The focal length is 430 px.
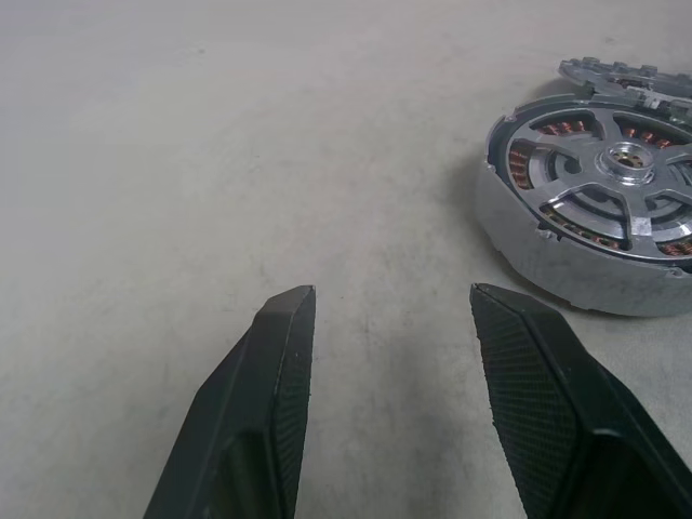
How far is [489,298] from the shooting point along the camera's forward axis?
0.095 meters

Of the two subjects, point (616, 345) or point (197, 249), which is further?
point (197, 249)

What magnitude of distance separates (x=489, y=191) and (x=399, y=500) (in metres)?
0.100

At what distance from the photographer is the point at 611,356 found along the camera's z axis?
126 mm

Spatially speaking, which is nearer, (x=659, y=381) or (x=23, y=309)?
(x=659, y=381)

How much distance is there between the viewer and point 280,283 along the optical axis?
0.151 m

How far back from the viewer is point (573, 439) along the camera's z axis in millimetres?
60

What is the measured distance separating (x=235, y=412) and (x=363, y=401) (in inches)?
2.56

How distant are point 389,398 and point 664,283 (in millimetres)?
83

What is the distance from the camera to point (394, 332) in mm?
134

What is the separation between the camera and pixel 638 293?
12.3cm

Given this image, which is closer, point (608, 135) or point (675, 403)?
point (675, 403)

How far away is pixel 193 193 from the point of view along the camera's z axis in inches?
7.38

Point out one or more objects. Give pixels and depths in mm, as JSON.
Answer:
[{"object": "spoked rotor", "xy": [625, 163], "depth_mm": 142}]

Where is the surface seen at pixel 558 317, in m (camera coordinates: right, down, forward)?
(0.038, 0.010, 0.076)

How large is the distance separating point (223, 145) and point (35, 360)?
12.1 cm

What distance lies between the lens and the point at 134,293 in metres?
0.154

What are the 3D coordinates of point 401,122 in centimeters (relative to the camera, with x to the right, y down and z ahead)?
(2.7, -6.8, 20.9)
